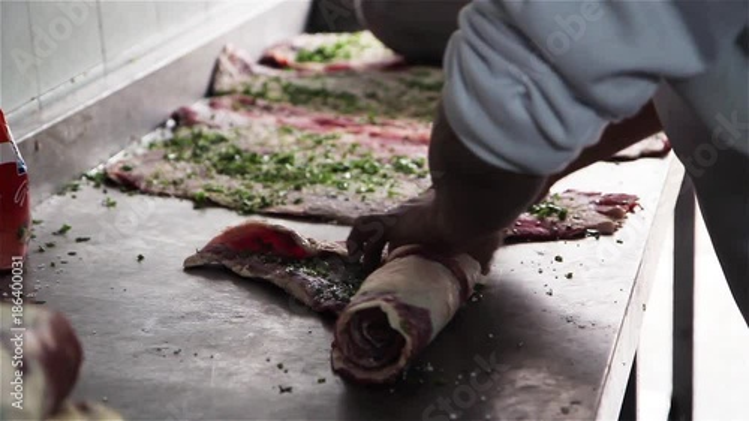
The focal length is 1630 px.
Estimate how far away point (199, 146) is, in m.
2.634
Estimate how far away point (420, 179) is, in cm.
249.2
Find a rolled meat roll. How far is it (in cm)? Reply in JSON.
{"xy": [399, 312], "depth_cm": 184.8}
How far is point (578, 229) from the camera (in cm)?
222.5
